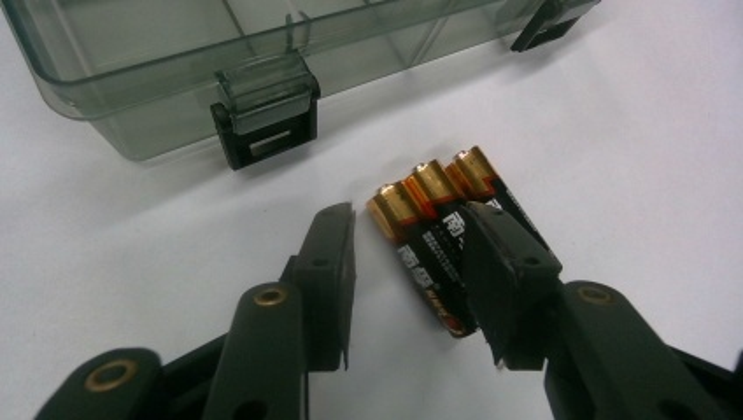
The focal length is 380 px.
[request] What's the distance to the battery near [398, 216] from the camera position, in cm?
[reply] 11.4 cm
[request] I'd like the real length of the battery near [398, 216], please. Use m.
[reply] 0.049 m
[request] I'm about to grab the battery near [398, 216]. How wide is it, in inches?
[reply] 0.5 in
